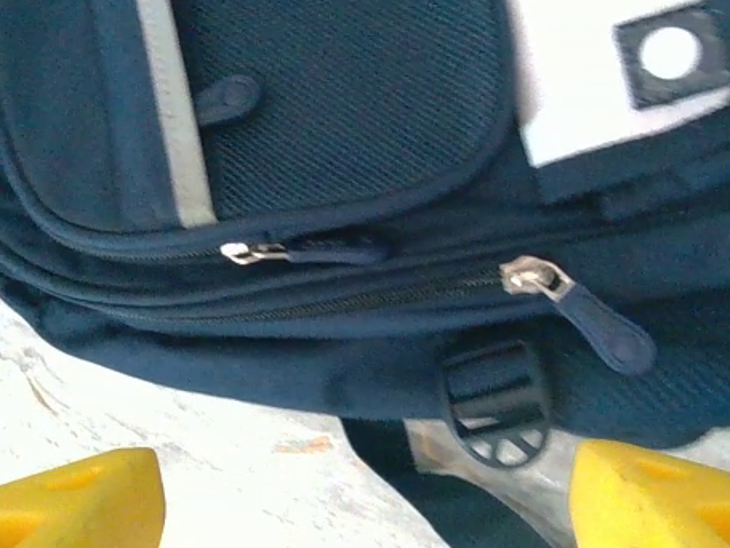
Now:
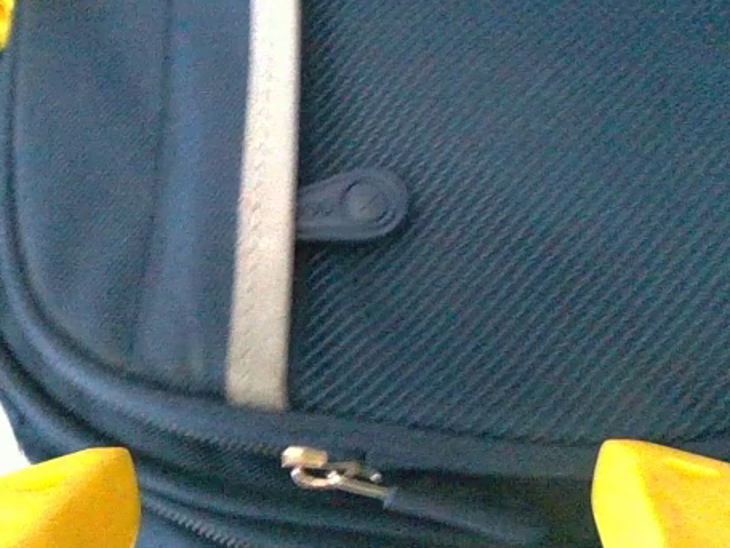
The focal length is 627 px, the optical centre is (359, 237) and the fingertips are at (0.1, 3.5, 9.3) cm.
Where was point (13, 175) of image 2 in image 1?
[10, 138]
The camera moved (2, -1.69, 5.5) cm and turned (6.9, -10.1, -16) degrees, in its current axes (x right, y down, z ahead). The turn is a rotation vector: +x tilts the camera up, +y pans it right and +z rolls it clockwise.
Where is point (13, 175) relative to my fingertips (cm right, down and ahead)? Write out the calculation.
In image 1: (10, 138)
Lens distortion: small
Without the rotation = (10, 138) rotated by (-6.9, 10.1, 16) degrees = (173, 149)
Disparity in x = 173 - 13 = 160 px
Pixels from centre = 173 - 359 = -186 px
Depth = (focal length * move right - pixels from centre * move ahead) / disparity = (627 * 2 - (-186) * 5.5) / 160 = (1254 - (-1023)) / 160 = 2277 / 160 = 14.2 cm
Right of the camera = (x - centre x) * depth / focal length = (13 - 359) * 14.2 / 627 = -7.8 cm
Down from the camera = (y - centre y) * depth / focal length = (175 - 237) * 14.2 / 627 = -1.4 cm
Offset = (right, down, depth) - fingertips = (-7.8, -1.4, 14.2) - (0.1, 3.5, 9.3) = (-7.9, -4.9, 4.9) cm
If I closed now, would that point be between the fingertips? no
